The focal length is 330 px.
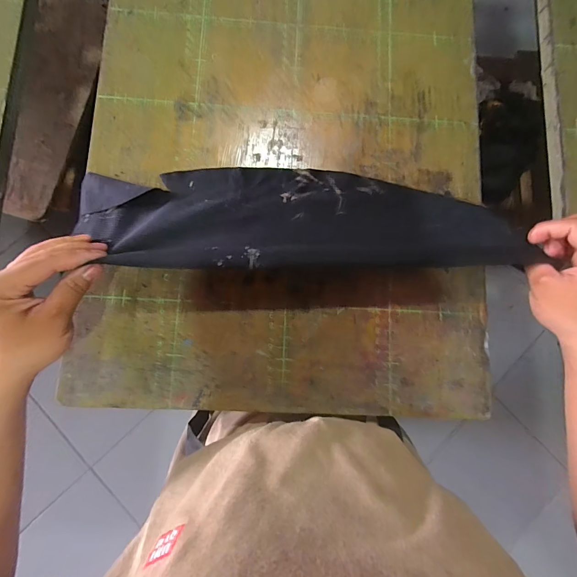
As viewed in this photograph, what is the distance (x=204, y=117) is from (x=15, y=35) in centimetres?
21.9

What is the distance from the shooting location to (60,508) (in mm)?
1090

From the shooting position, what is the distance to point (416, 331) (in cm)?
32.2

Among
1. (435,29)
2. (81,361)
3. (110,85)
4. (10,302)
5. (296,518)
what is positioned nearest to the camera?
(296,518)

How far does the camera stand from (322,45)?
36.1 centimetres

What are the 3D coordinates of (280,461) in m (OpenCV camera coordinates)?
(-0.006, 0.121, 0.232)

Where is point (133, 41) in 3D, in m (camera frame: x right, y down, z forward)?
(-0.162, -0.258, 0.345)

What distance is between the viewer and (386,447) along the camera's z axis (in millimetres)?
267

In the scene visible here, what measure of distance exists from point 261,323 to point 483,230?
22.8 cm

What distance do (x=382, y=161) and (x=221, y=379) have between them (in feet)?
0.89

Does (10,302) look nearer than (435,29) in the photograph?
Yes

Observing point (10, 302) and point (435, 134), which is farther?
point (435, 134)

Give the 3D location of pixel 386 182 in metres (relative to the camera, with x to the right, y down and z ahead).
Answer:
(0.101, -0.110, 0.342)

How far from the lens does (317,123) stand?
13.70 inches

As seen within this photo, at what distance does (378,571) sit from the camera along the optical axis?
161mm

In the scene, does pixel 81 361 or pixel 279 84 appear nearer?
pixel 81 361

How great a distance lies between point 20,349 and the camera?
231mm

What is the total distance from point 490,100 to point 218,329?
1141mm

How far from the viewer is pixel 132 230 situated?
0.988 feet

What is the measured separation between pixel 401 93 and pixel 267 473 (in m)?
0.39

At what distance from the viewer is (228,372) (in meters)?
0.31

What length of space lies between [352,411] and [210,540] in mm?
168

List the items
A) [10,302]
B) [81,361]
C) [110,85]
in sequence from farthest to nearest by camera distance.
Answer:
[110,85]
[81,361]
[10,302]
